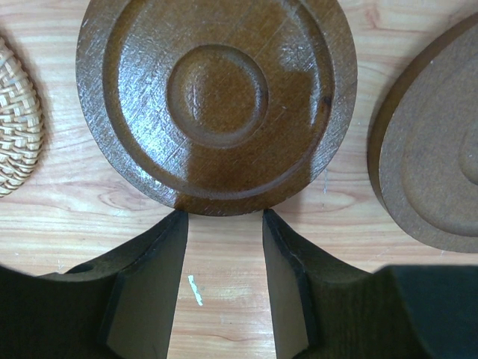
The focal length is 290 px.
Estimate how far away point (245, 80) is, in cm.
11.3
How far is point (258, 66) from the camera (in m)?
0.11
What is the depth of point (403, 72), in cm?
11.6
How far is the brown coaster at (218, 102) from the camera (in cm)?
11.6
